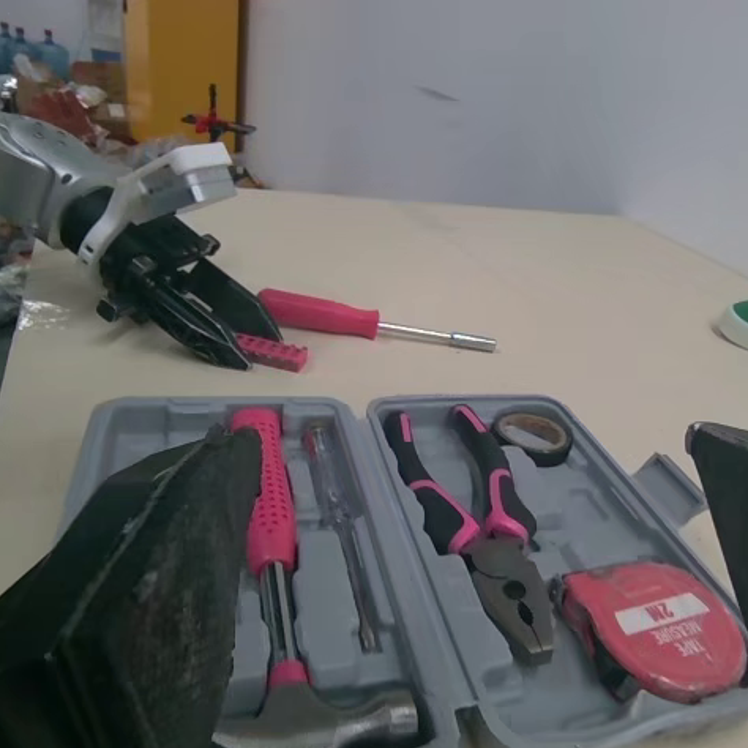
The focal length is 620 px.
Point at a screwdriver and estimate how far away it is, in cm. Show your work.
Pixel: (300, 311)
Opposite edges: (263, 305), (495, 347)
Span in the image = sqrt((495 - 263)^2 + (347 - 305)^2) = 236 px
Real span: about 16.3 cm
Distance from the camera = focal length * real span / span in the image = 620 * 16.3 / 236 = 42.8 cm
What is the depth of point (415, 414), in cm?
33.3
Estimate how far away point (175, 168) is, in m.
0.323
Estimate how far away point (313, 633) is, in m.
0.204
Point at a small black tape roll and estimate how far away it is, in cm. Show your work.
Pixel: (542, 437)
Opposite edges: (502, 415), (567, 456)
Span in the image = sqrt((567 - 502)^2 + (456 - 415)^2) = 77 px
Real span: about 4.2 cm
Distance from the camera = focal length * real span / span in the image = 620 * 4.2 / 77 = 33.8 cm
